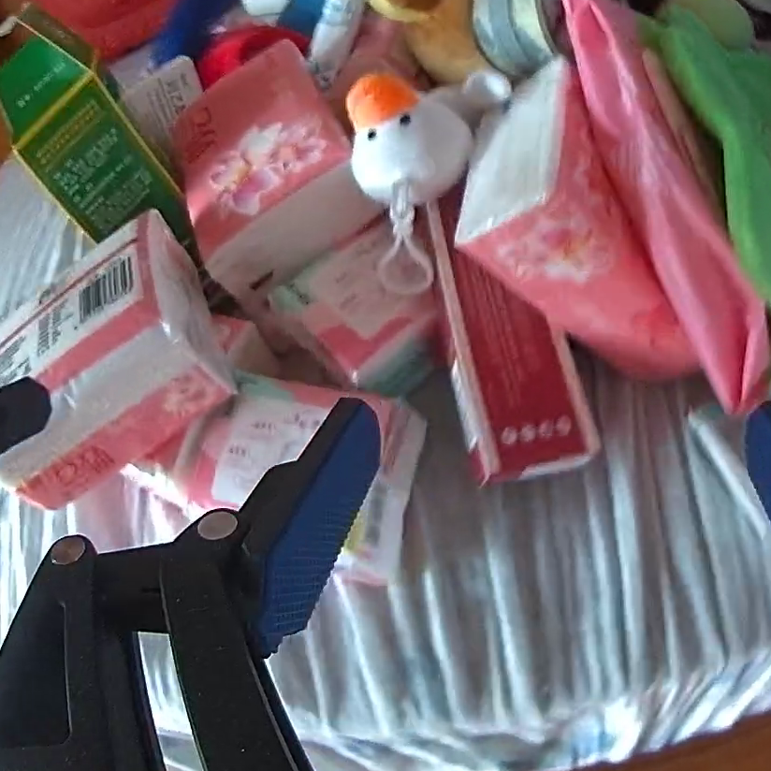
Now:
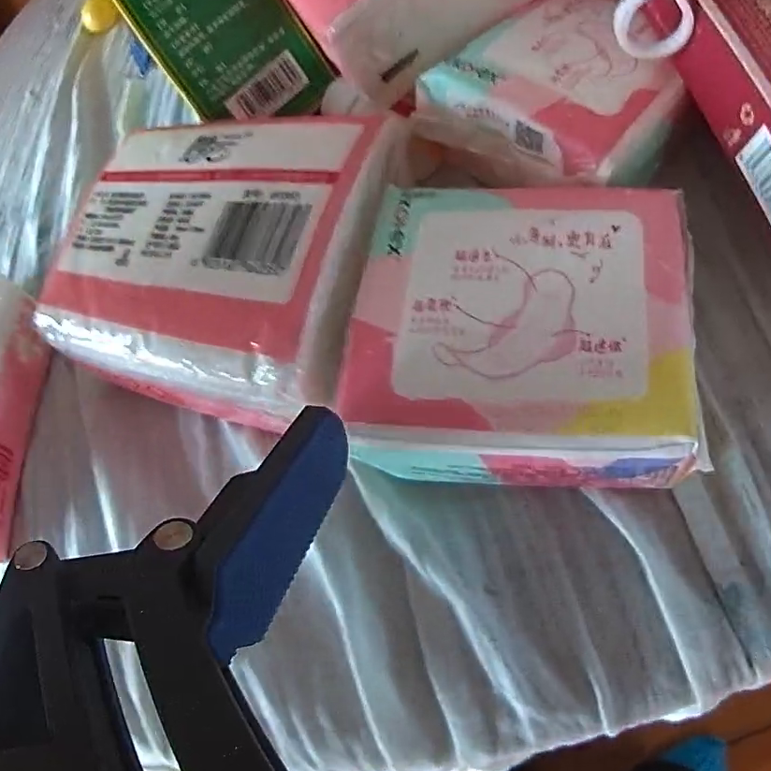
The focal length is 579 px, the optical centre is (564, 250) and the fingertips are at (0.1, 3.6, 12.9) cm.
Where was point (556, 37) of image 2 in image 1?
[356, 271]
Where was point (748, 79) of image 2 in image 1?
[450, 320]
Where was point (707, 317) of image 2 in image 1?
[439, 480]
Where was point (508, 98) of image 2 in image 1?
[312, 318]
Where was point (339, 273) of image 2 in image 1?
[201, 422]
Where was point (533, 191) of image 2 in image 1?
[307, 388]
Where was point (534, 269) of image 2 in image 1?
[290, 440]
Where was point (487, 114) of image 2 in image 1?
[302, 327]
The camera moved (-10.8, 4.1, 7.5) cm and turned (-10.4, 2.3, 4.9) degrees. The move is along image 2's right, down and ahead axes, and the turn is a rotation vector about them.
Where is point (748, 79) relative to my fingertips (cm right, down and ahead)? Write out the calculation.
Same point in image 1: (450, 320)
Lens distortion: significant, but it mostly cancels in the depth
Corrected for the turn = (450, 320) rotated by (10.4, -2.3, -4.9) degrees = (428, 225)
Shift in x = 428 − 748 = -320 px
Pixels from centre = 428 − 564 = -136 px
Depth = (focal length × move right − pixels from centre × move ahead) / shift = (579 × (-10.8) − (-136) × 7.5) / (-320) = (-6253.2 − (-1020)) / (-320) = -5233.2 / (-320) = 16.4 cm
Right of the camera ≈ 5.5 cm
Down from the camera ≈ -5.2 cm
Offset = (right, down, depth) − fingertips = (5.5, -5.2, 16.4) − (0.1, 3.6, 12.9) = (5.4, -8.8, 3.5) cm
Between the fingers? no
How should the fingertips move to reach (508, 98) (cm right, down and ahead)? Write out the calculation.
Same point in image 1: (312, 318)
Lens distortion: too large to triangulate
Depth by eye ≈ 16.7 cm
Right of the camera = (x − centre x) × depth / focal length = (508 − 564) × 16.7 / 579 = -1.6 cm
Down from the camera = (y − centre y) × depth / focal length = (98 − 250) × 16.7 / 579 = -4.4 cm
Offset = (right, down, depth) − fingertips = (-1.6, -4.4, 16.7) − (0.1, 3.6, 12.9) = (-1.7, -8.0, 3.8) cm
Between the fingers? no
